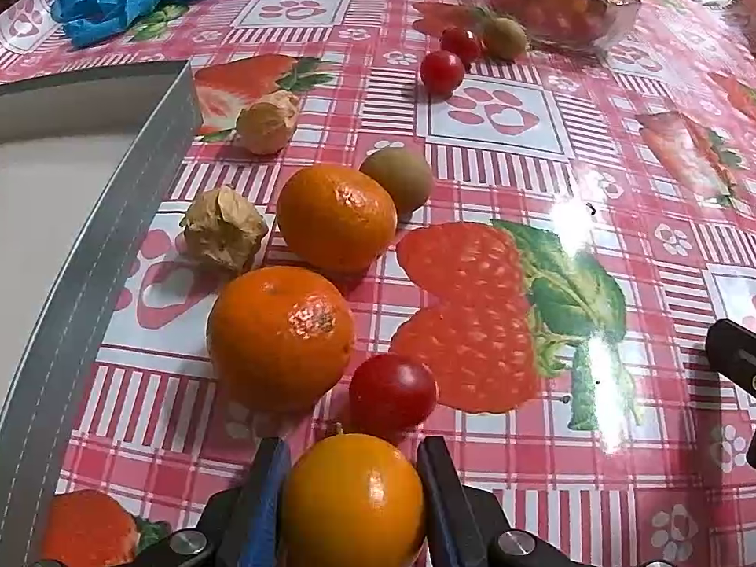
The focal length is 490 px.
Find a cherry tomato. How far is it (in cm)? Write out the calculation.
Location: (390, 390)
Edge pixels: (349, 393), (436, 393)
Size in the image = 436 − 349 = 87 px
Actual size ≈ 2.3 cm
Depth = focal length × actual size ÷ size in the image = 490 × 2.3 ÷ 87 = 13.0 cm
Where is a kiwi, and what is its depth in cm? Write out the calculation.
Location: (398, 170)
Edge pixels: (379, 149), (424, 203)
Size in the image = √((424 − 379)² + (203 − 149)²) = 70 px
Actual size ≈ 2.5 cm
Depth = focal length × actual size ÷ size in the image = 490 × 2.5 ÷ 70 = 17.5 cm
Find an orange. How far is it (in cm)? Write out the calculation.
Location: (280, 325)
Edge pixels: (207, 338), (354, 338)
Size in the image = 354 − 207 = 147 px
Actual size ≈ 3.8 cm
Depth = focal length × actual size ÷ size in the image = 490 × 3.8 ÷ 147 = 12.7 cm
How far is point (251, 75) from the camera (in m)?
0.237
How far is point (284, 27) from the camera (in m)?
0.273
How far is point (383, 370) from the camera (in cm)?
12.5
